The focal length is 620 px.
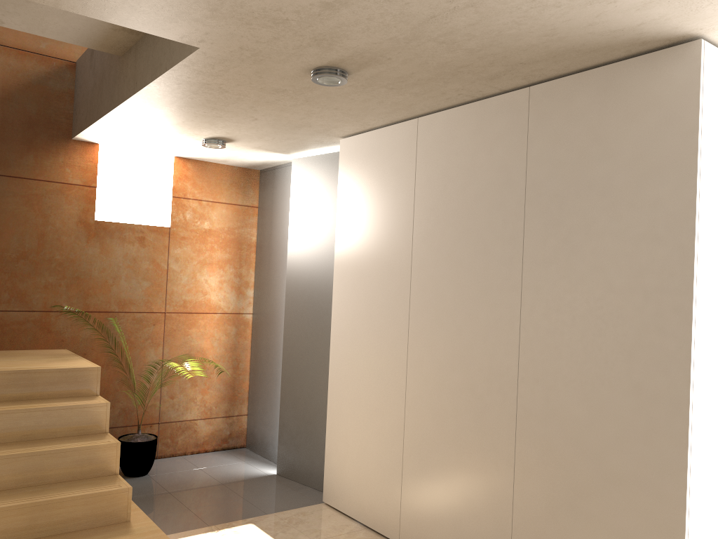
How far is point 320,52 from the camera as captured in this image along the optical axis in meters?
2.73

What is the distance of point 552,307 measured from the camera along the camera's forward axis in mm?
2828

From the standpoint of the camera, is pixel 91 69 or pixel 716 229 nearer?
pixel 716 229

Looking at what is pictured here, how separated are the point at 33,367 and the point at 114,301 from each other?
121 cm

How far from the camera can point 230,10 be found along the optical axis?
2339mm

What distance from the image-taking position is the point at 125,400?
5.00 m

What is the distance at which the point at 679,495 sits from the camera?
2334 millimetres

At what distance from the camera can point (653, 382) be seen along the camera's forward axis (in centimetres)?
244

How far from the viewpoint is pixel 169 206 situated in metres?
5.25

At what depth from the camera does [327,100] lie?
3438 mm

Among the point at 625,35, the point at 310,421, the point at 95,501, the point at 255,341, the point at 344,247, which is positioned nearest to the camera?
the point at 625,35

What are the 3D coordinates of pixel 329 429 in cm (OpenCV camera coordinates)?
(-20, 108, 420)

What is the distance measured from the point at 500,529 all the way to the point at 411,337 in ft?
3.62

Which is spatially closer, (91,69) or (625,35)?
(625,35)

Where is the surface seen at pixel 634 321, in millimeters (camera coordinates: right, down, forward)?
(1113, 211, 2515)

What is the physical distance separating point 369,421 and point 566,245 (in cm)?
173

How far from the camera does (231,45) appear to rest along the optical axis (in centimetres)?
269

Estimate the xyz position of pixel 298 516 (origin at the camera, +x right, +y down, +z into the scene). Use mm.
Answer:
(-386, 1572, 3955)

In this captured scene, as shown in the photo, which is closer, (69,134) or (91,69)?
(91,69)

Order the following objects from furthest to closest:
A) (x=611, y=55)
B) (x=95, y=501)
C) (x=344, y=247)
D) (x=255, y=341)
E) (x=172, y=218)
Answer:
(x=255, y=341)
(x=172, y=218)
(x=344, y=247)
(x=95, y=501)
(x=611, y=55)

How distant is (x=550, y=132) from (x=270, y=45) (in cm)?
133

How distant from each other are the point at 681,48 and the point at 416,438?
231cm

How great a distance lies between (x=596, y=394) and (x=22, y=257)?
4010mm
